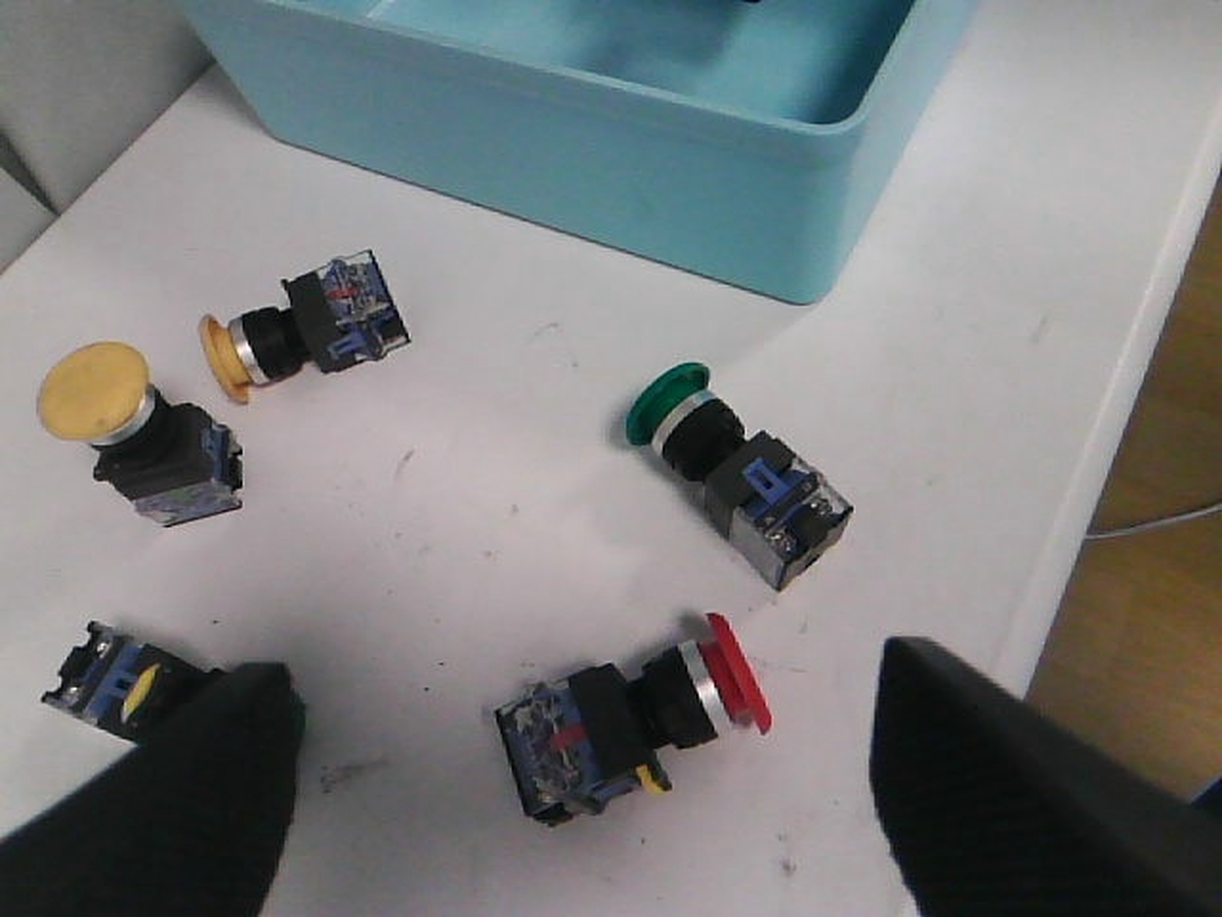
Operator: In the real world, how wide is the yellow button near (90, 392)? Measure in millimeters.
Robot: approx. 35 mm
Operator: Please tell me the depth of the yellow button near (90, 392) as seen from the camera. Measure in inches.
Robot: approx. 12 in
